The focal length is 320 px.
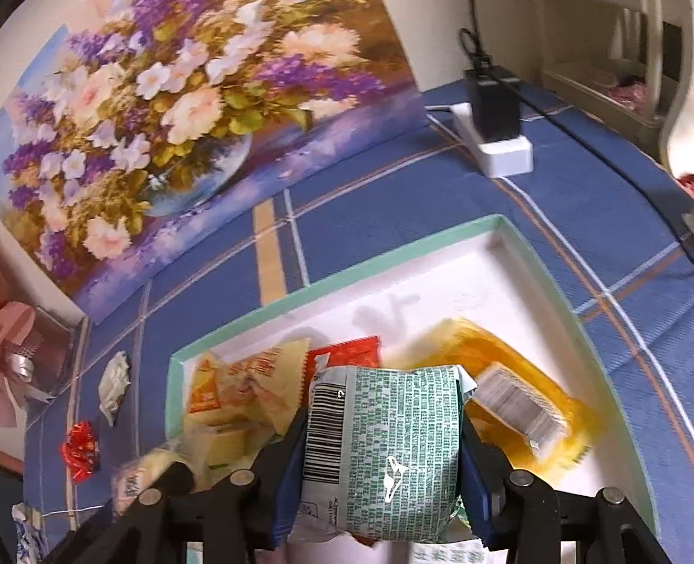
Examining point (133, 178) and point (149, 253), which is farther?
point (149, 253)

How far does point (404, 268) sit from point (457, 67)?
1.310 ft

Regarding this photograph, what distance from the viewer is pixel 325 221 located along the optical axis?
12.56 inches

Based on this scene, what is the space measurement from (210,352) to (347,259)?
0.143 meters

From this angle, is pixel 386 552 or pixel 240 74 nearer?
pixel 386 552

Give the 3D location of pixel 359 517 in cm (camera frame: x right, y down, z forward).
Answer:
(0.2, 6.9, 7.7)

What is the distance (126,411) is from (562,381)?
0.425 meters

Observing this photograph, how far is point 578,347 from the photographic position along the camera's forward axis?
147 millimetres

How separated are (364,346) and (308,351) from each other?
38 mm

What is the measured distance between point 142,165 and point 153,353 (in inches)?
8.94

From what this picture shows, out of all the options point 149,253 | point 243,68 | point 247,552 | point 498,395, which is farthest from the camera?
point 149,253

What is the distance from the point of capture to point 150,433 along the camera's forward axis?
0.258 metres

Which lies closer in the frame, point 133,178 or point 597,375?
point 597,375

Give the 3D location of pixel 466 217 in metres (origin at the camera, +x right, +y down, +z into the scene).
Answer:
(0.100, -0.057, 0.257)

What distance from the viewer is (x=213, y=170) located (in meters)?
0.352

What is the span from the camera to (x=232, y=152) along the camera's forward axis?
344 millimetres

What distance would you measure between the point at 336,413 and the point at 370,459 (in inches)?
0.71

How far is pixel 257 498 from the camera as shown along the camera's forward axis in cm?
6.3

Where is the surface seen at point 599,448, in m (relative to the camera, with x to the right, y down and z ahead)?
(0.143, 0.089, 0.121)

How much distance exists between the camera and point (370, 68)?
0.311m

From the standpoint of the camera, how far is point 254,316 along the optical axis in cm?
24.3

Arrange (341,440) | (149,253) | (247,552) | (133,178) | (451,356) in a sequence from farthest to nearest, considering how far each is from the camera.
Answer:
(149,253)
(133,178)
(451,356)
(341,440)
(247,552)

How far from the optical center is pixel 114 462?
25.9 centimetres
